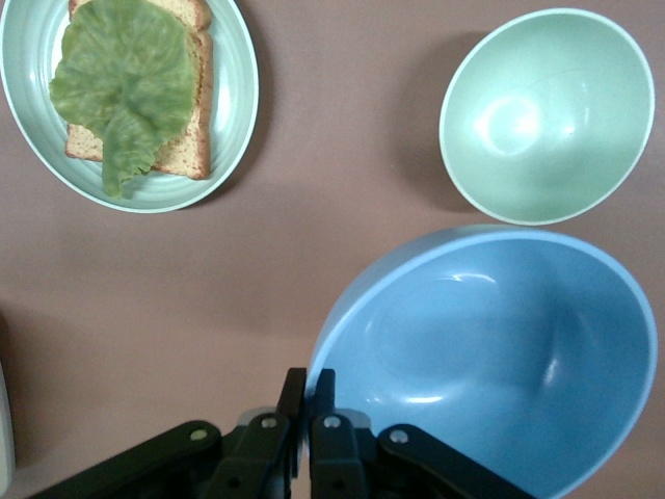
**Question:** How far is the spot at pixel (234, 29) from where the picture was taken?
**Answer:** 11.7 inches

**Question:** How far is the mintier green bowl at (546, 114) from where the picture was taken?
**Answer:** 11.9 inches

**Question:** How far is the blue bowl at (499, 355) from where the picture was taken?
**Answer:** 7.5 inches

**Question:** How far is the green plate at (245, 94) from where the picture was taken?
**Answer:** 12.2 inches

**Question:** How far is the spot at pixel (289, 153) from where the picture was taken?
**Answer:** 13.1 inches

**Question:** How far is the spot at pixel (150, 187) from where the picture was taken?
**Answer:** 13.4 inches

